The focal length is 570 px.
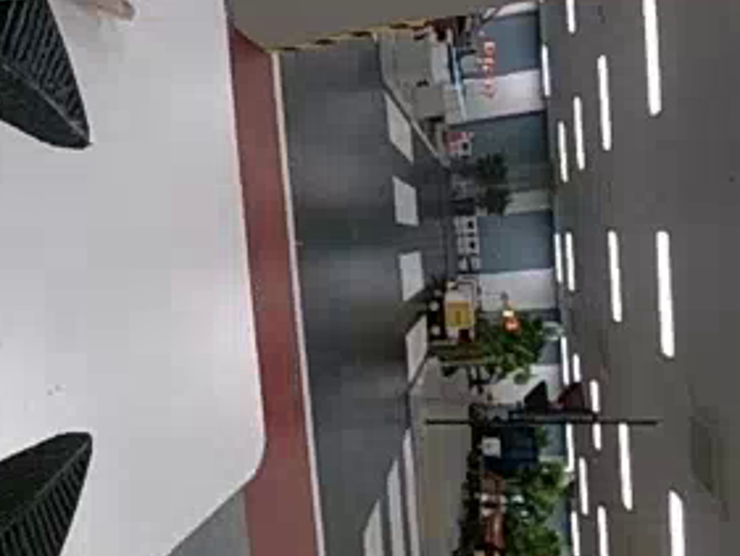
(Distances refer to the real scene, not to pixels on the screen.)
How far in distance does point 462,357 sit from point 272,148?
20.486ft

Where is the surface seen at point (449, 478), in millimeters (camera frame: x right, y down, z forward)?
(1232, 3172, 9142)

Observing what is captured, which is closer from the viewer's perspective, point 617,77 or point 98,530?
point 98,530

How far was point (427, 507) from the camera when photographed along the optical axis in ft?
22.872

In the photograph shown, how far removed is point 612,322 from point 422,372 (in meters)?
3.274

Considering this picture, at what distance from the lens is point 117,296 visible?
357 mm

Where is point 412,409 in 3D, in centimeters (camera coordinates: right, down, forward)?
(46.5, 150.0, 655.8)

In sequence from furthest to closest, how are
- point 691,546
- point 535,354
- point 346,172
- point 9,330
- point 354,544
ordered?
point 535,354 > point 691,546 > point 346,172 > point 354,544 > point 9,330

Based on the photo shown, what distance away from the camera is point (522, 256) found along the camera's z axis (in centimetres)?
1217.0

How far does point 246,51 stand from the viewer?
2812 millimetres

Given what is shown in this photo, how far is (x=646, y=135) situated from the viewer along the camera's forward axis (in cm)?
642.0

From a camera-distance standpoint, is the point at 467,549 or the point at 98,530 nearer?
the point at 98,530

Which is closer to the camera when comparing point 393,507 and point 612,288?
point 393,507

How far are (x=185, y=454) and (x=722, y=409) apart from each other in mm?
5319

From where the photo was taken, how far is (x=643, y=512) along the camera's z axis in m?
7.482

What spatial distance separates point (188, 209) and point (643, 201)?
23.327 feet

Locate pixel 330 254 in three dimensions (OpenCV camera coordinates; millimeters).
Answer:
(-282, -164, 3972)

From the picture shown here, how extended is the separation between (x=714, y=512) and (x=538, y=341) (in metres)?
4.404

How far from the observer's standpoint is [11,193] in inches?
11.09

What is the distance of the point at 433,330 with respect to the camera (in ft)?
29.764

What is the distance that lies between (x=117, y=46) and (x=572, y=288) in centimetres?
1152.2

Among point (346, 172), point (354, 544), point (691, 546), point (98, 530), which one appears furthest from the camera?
point (691, 546)

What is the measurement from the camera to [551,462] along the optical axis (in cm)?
1314.4
